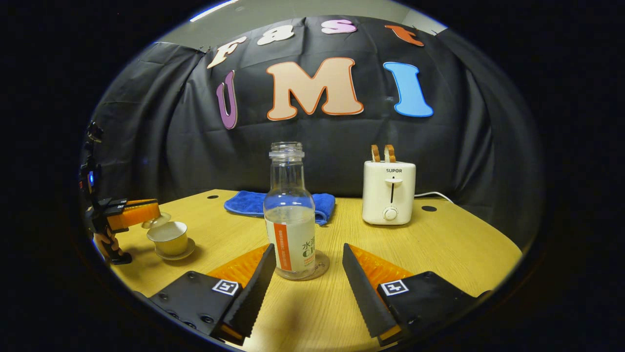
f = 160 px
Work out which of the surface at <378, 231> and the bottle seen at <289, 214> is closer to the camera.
Pretty sure it's the bottle seen at <289, 214>.
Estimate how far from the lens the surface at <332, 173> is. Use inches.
It's roughly 23.2 in from the lens.
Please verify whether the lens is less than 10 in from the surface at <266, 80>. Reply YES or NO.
NO.
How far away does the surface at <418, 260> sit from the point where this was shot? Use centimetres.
The camera is 18.2 cm from the surface at <418, 260>.
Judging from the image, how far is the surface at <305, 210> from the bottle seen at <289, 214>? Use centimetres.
~1.8 cm
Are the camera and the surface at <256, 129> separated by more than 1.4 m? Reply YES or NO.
NO.
